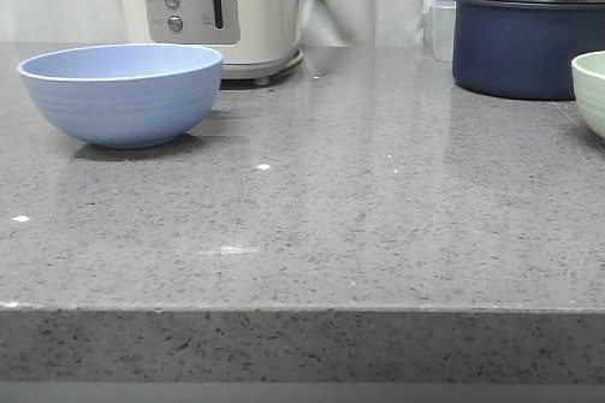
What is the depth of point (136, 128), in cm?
38.9
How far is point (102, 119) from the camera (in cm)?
38.0
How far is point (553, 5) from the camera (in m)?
0.509
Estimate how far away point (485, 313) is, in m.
0.244
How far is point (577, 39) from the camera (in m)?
0.525
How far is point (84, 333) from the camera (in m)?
0.248
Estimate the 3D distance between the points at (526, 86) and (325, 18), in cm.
44.0
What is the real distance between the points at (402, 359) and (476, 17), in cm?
38.7
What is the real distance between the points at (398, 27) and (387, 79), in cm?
7.3
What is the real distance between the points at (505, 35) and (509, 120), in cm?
7.7
